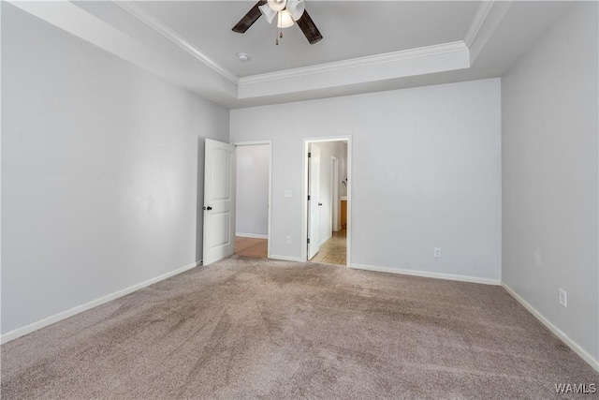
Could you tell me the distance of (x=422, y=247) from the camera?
3.52 meters

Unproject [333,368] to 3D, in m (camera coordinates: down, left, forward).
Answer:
(1.12, -0.23, 1.68)

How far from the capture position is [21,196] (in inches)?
79.3

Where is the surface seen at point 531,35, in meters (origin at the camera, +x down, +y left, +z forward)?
(-1.49, -2.10, 2.30)

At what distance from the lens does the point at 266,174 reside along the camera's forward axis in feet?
21.4

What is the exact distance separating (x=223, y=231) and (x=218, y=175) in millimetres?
957

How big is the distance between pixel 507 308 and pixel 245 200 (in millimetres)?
5504

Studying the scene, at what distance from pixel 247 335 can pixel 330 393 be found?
2.73 ft

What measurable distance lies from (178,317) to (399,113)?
3648mm

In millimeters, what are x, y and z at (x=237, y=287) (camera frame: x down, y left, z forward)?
(1055, 755, 3086)

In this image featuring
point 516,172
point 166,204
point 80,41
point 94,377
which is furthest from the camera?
point 166,204

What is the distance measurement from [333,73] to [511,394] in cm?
359

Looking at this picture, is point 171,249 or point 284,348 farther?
point 171,249

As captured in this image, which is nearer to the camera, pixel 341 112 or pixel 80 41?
pixel 80 41

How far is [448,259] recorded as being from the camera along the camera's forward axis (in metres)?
3.42

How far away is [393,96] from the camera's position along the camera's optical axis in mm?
3635

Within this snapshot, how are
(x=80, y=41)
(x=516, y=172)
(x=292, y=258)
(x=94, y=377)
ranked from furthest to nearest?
(x=292, y=258), (x=516, y=172), (x=80, y=41), (x=94, y=377)

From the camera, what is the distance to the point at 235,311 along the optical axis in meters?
2.46

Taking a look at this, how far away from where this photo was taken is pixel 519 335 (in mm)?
2080

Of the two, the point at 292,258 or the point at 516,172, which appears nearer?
the point at 516,172

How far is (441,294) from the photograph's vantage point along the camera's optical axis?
291 centimetres

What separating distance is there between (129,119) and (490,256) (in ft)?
15.3

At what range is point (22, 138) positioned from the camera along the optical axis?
2.01 meters
